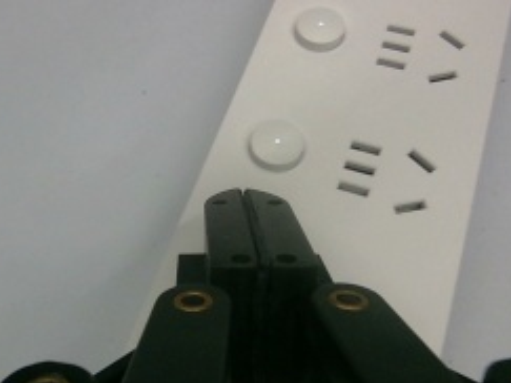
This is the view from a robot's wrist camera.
[INFO] camera range to the white power strip: 11.7 centimetres.
[INFO] the round white button span across: 1.5 centimetres.
[INFO] range to the round white button: 12.5 centimetres.
[INFO] straight-line distance the round white button at (274, 144) to the white power strip at (383, 211): 3.4 centimetres.
